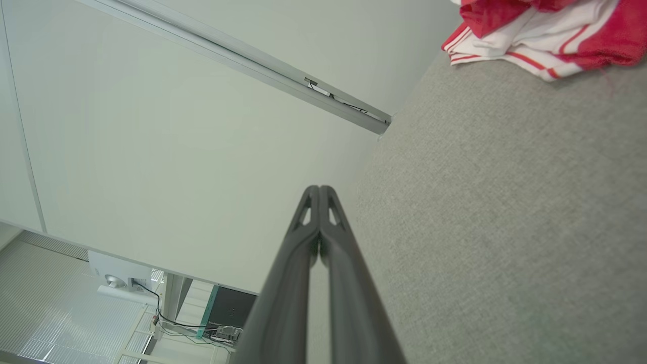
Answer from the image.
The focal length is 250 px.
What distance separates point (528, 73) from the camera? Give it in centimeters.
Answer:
approximately 18.5 centimeters
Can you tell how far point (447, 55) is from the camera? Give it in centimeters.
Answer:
approximately 31.5 centimeters
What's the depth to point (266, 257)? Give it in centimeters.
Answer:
approximately 108.1 centimeters
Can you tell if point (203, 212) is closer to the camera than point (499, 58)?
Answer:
no
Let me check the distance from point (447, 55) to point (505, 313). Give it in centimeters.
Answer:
approximately 30.0 centimeters
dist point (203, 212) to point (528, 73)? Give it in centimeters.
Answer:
approximately 98.4 centimeters
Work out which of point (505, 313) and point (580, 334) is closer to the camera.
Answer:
point (580, 334)
